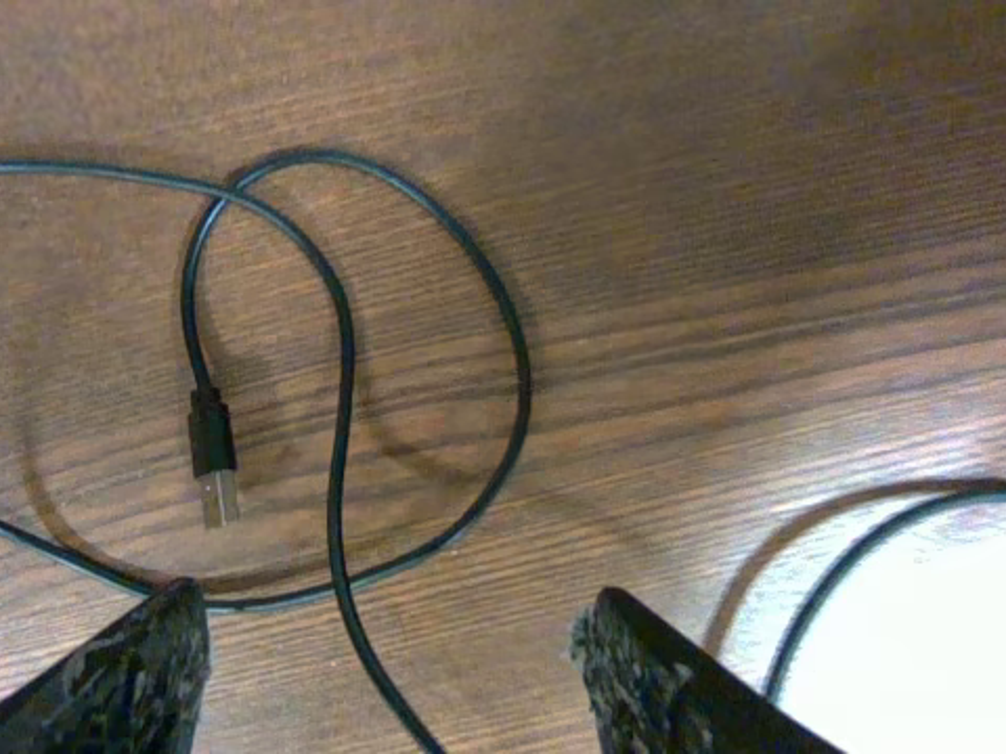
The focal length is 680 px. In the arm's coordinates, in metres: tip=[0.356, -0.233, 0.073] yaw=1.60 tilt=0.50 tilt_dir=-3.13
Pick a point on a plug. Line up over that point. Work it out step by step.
Plug: at (208, 419)
Going straight down, the gripper lands at: (404, 522)
Gap right in the picture ~ -0.049 m
Gap up in the picture ~ 0.025 m
Picture right, in the arm's axes = (cos(yaw), sin(yaw)) = (cos(1.60), sin(1.60)) = (-0.029, 1.000)
Picture up, in the arm's axes = (-sin(yaw), cos(yaw)) = (-1.000, -0.029)
Move = gap right * picture right + gap up * picture up = -0.049 * (-0.029, 1.000) + 0.025 * (-1.000, -0.029) = (-0.024, -0.050) m
Target = tip + move = (0.356, -0.233) + (-0.024, -0.050) = (0.332, -0.283) m
Length of the move = sqrt((-0.024)**2 + (-0.050)**2) = 0.055 m
Lined up to begin with (within 0.02 m)? 0.055 >= 0.02, so no
